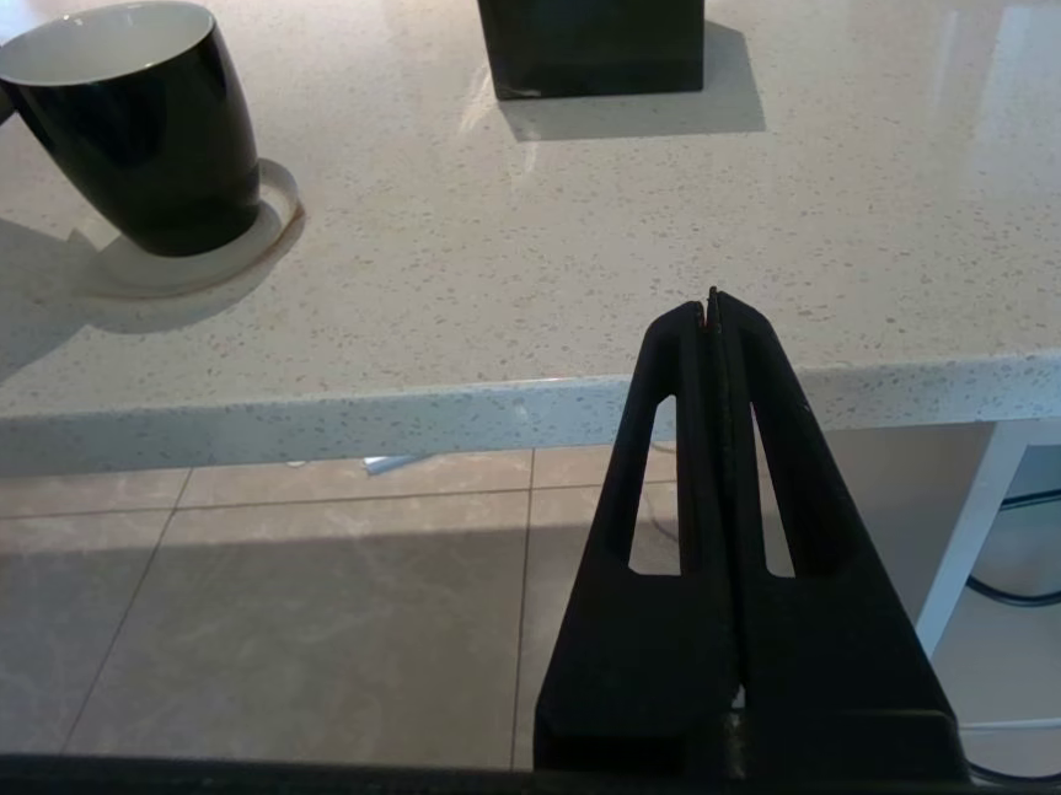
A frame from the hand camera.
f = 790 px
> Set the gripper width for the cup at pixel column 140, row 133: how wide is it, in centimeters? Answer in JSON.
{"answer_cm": 8.3}
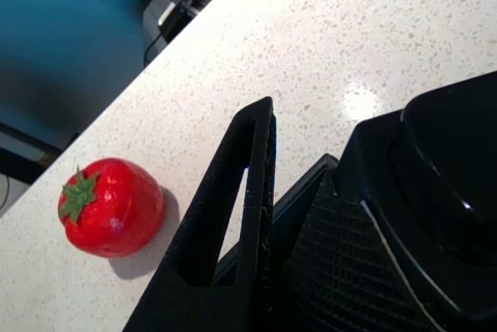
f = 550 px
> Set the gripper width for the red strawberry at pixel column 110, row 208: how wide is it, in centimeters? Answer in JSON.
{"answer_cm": 8.1}
